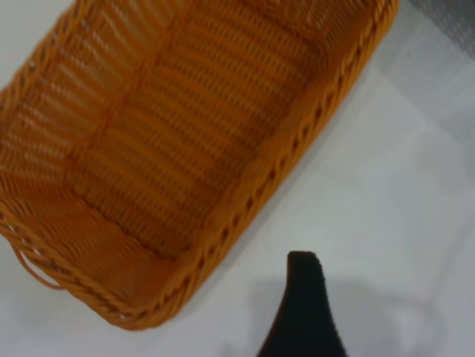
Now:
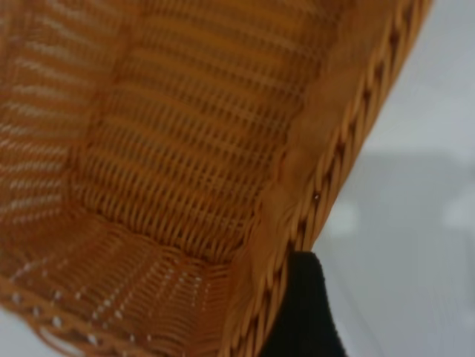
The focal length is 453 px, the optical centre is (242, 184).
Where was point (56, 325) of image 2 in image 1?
[36, 253]
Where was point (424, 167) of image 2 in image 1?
[339, 223]
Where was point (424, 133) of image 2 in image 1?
[343, 198]
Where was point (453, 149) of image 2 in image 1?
[362, 214]
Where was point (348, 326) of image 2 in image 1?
[257, 338]
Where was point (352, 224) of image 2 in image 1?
[278, 256]
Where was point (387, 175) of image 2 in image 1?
[311, 223]
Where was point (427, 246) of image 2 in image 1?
[330, 284]
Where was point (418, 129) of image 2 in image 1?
[339, 193]
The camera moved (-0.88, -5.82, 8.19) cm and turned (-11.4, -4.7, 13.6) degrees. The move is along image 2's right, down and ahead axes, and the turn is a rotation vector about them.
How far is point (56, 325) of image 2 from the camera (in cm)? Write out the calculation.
Match in image 1: (36, 253)
Lens distortion: small
Without the rotation = (36, 253) rotated by (11.4, 4.7, -13.6) degrees = (93, 202)
Parallax in y = 202 - 325 = -123 px
Pixels from centre = 202 - 184 = 18 px
Depth = (focal length * move down - pixels from centre * move ahead) / parallax = (453 * (-5.82) - 18 * 8.19) / (-123) = (-2636.46 - 147.42) / (-123) = -2783.88 / (-123) = 22.6 cm
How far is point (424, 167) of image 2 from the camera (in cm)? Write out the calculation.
Match in image 1: (339, 223)
Lens distortion: small
Without the rotation = (339, 223) rotated by (11.4, 4.7, -13.6) degrees = (375, 104)
Parallax in y = 104 - 167 = -63 px
Pixels from centre = 104 - 184 = -80 px
Depth = (focal length * move down - pixels from centre * move ahead) / parallax = (453 * (-5.82) - (-80) * 8.19) / (-63) = (-2636.46 - (-655.2)) / (-63) = -1981.26 / (-63) = 31.4 cm
